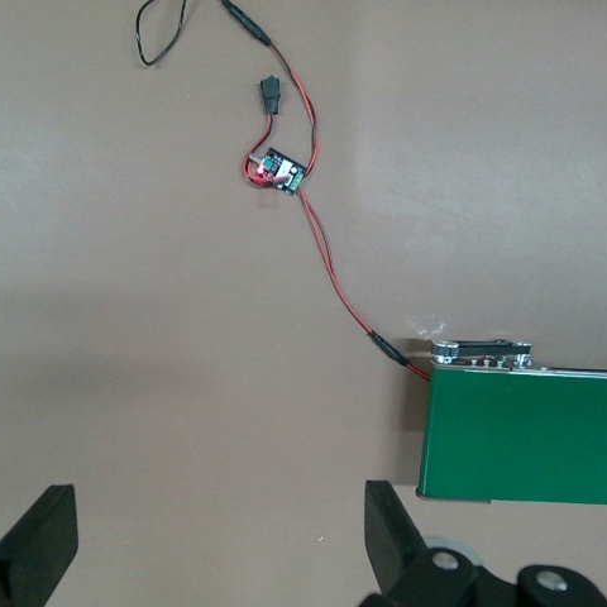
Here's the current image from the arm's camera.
Centering the claw on the small circuit board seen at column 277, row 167 means moving it four centimetres right and nineteen centimetres up.
The fingertips would draw even with the small circuit board after a forward move of forty centimetres.
